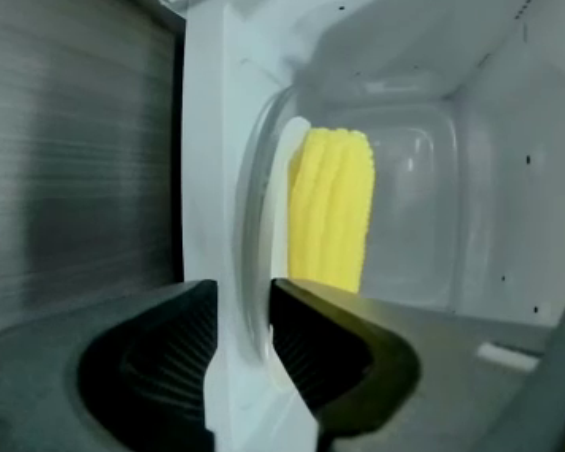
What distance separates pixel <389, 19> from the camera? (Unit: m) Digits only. 0.121
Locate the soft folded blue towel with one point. no soft folded blue towel visible
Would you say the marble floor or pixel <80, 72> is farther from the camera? not visible
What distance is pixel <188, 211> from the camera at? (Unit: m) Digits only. 0.106
